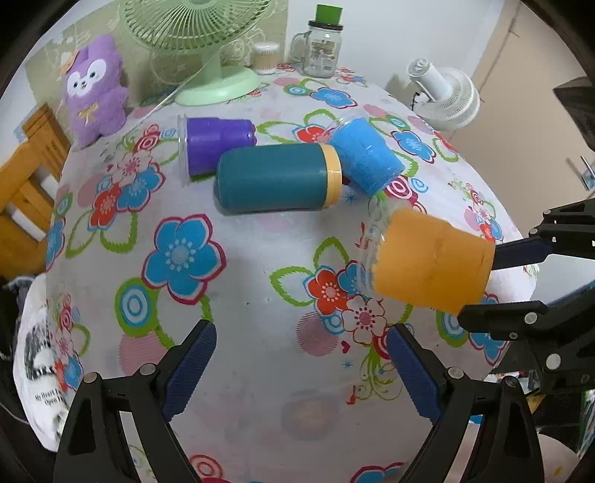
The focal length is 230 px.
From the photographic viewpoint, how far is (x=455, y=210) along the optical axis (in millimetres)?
262

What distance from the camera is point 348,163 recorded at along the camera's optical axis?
0.719 ft

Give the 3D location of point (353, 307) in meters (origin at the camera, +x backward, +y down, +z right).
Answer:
(-0.194, 0.043, 0.048)

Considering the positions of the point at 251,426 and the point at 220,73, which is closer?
the point at 251,426

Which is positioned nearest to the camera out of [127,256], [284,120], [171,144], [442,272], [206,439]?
[442,272]

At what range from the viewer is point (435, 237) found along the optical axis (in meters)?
0.12

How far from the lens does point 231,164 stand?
0.18 m

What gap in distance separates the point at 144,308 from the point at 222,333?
3.19 inches

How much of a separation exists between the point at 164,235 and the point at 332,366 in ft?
0.66

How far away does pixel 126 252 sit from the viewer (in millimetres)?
190

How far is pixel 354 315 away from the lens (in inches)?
7.53

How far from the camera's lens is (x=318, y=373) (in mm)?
168

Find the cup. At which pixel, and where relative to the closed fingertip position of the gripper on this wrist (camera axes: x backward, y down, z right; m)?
(427,260), offset (0.016, -0.034, 0.072)

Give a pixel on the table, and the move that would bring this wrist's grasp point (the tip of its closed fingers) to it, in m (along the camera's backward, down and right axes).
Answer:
[242, 268], offset (-0.068, -0.027, -0.050)

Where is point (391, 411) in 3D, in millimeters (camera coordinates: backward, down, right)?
(-157, 134, 81)

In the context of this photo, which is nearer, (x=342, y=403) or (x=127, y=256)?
(x=342, y=403)

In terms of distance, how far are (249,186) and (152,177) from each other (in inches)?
6.20

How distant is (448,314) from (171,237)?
295 millimetres

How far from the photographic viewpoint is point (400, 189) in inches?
10.23
